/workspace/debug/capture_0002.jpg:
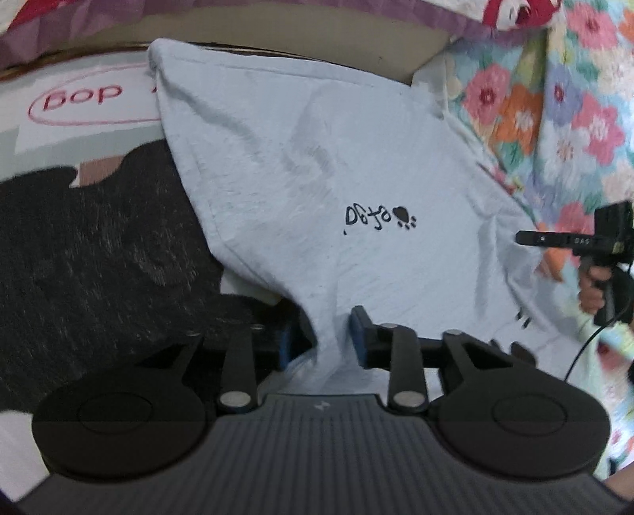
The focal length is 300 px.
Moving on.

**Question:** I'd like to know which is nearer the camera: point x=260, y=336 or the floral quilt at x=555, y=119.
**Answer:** Point x=260, y=336 is in front.

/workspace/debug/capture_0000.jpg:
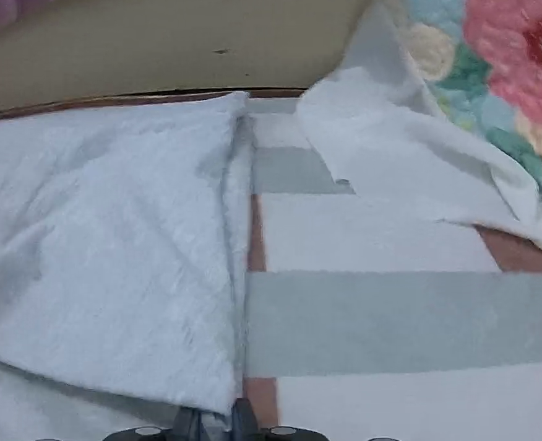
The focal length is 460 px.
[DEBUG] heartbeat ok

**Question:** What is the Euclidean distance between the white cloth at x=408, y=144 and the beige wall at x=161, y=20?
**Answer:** I get 0.241 m.

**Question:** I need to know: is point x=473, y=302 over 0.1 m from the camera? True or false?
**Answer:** true

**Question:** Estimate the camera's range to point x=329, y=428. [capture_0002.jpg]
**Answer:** Maybe 0.056 m.

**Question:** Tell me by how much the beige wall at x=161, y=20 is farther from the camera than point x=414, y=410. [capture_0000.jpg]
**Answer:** Around 0.212 m, I think.

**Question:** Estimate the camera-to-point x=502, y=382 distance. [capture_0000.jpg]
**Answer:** Maybe 0.188 m.

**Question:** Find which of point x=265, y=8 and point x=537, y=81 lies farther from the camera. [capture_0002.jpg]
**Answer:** Point x=537, y=81 is further.

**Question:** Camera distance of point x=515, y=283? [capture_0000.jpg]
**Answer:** Approximately 0.239 m.

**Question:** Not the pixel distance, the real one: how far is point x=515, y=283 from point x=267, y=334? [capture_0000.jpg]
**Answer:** Around 0.149 m, point to point.

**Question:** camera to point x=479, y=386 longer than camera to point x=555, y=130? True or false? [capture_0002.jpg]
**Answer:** false

